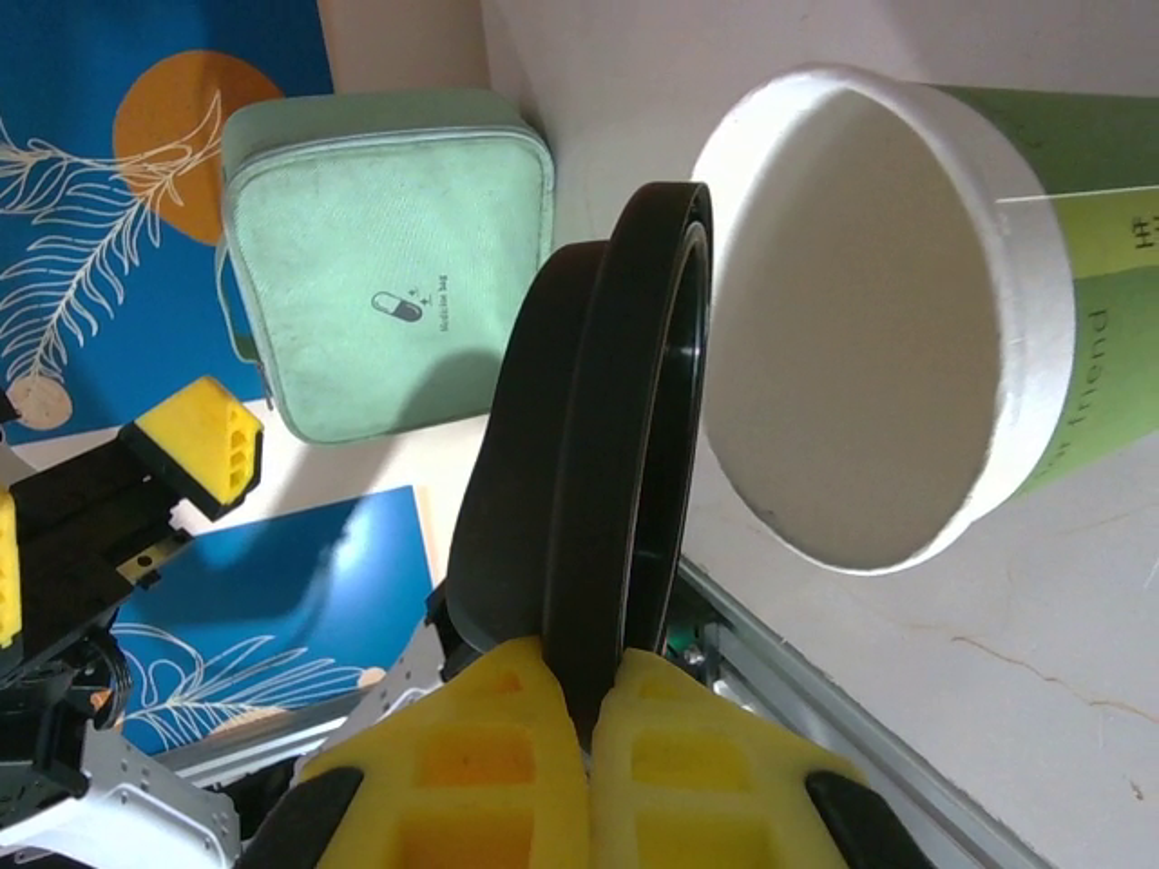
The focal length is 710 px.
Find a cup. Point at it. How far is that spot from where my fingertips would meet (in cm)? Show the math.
Where the fingertips would meet: pixel (586, 688), depth ≈ 9.4 cm
Cup: pixel (855, 209), depth ≈ 12.3 cm
Forward = object depth − fingertip depth = 12.3 − 9.4 = 2.9 cm
Right of the fingertips ≈ 4.7 cm
Down from the fingertips ≈ -7.3 cm
Distance = √(forward² + right² + down²) = √(2.9² + 4.7² + (-7.3)²) = 9.2 cm
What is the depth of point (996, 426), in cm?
9.2
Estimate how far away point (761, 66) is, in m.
0.284
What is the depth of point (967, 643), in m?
0.248
